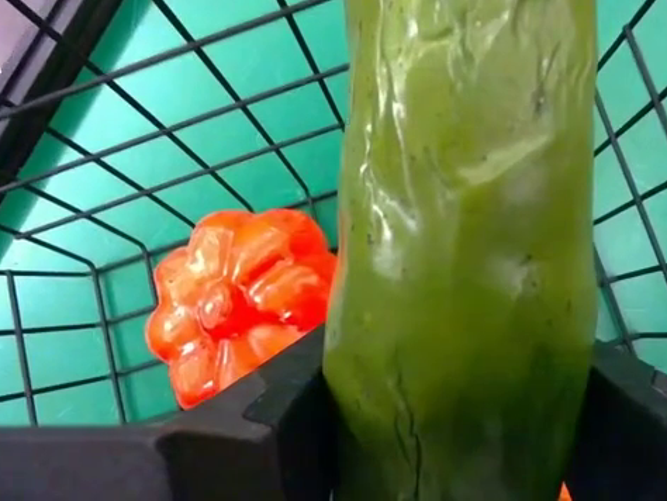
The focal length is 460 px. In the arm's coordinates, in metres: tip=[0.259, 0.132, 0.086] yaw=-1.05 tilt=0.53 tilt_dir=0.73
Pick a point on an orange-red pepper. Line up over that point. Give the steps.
Orange-red pepper: pixel (234, 318)
Going straight down, the gripper lands at: (441, 331)
Error right in the image ≈ -0.069 m
Error up in the image ≈ 0.004 m
Image right, in the arm's axes = (cos(yaw), sin(yaw)) = (cos(-1.05), sin(-1.05)) = (0.498, -0.867)
Image up, in the arm's axes = (-sin(yaw), cos(yaw)) = (0.867, 0.498)
Move = error right × image right + error up × image up = -0.069 × (0.498, -0.867) + 0.004 × (0.867, 0.498) = (-0.031, 0.062) m
New position = tip + move = (0.259, 0.132) + (-0.031, 0.062) = (0.228, 0.194) m
Distance to move = √((-0.031)² + 0.062²) = 0.069 m
Lined up before moving (within 0.02 m)? 0.069 ≥ 0.02, so no
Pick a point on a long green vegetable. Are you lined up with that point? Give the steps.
Long green vegetable: pixel (459, 262)
Going straight down, the gripper lands at: (441, 331)
Error right in the image ≈ 0.005 m
Error up in the image ≈ 0.010 m
Image right, in the arm's axes = (cos(yaw), sin(yaw)) = (cos(-1.05), sin(-1.05)) = (0.498, -0.867)
Image up, in the arm's axes = (-sin(yaw), cos(yaw)) = (0.867, 0.498)
Move = error right × image right + error up × image up = 0.005 × (0.498, -0.867) + 0.010 × (0.867, 0.498) = (0.011, 0.001) m
New position = tip + move = (0.259, 0.132) + (0.011, 0.001) = (0.270, 0.133) m
Distance to move = √(0.011² + 0.001²) = 0.011 m
Lined up (within 0.02 m)? 0.011 < 0.02, so yes
